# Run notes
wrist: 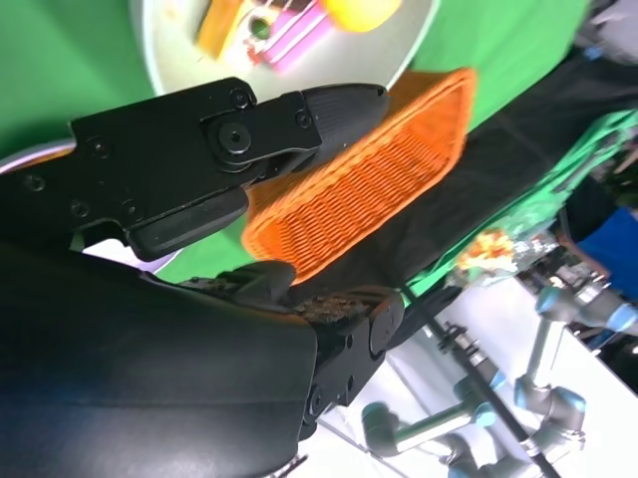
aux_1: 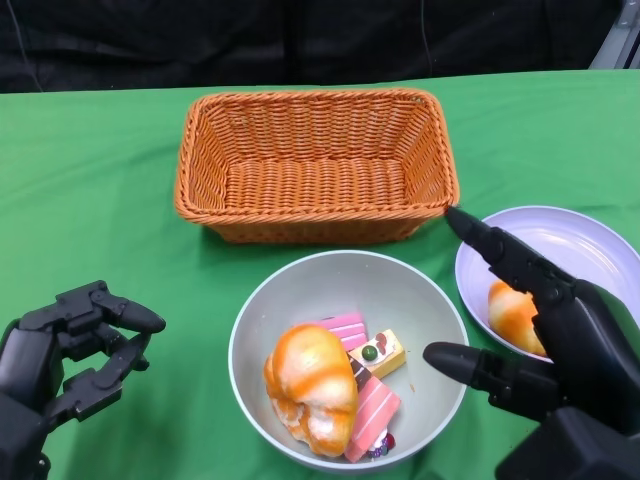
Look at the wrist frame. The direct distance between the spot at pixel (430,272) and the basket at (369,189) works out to 19.4 inches.
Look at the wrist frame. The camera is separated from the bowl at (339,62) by 13.0 inches.
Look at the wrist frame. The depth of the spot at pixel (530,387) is 55.8 inches.
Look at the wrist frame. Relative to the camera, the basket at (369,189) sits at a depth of 20.3 inches.
